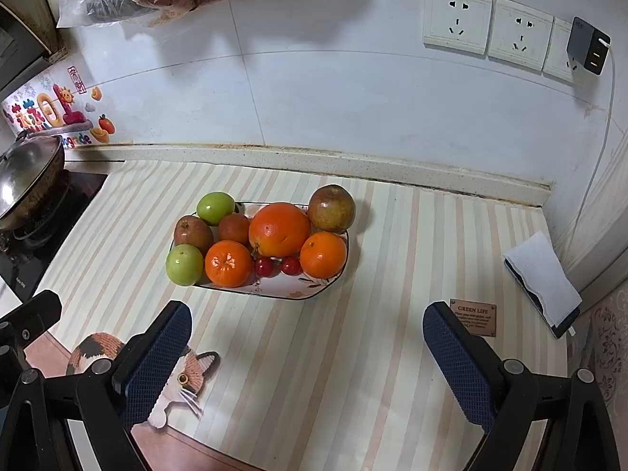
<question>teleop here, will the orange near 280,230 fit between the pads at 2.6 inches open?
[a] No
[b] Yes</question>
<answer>a</answer>
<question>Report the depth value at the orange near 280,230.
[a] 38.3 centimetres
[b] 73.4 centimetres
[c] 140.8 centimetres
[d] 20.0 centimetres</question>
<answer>a</answer>
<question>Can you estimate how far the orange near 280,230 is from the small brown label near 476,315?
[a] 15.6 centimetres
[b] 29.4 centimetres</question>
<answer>b</answer>
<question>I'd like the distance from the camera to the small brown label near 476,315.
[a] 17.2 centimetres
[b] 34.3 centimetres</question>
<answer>b</answer>
